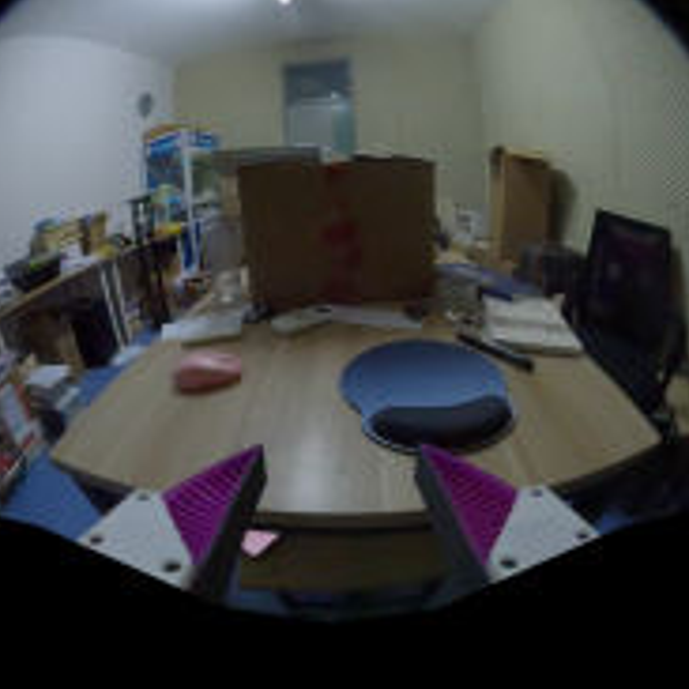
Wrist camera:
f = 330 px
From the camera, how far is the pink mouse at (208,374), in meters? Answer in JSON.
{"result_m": 0.440}
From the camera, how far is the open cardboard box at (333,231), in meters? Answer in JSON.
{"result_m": 0.651}
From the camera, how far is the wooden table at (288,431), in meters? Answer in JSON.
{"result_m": 0.361}
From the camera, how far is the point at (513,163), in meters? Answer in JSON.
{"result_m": 1.756}
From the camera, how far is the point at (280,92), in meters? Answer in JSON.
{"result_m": 3.100}
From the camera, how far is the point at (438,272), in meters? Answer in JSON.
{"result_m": 0.825}
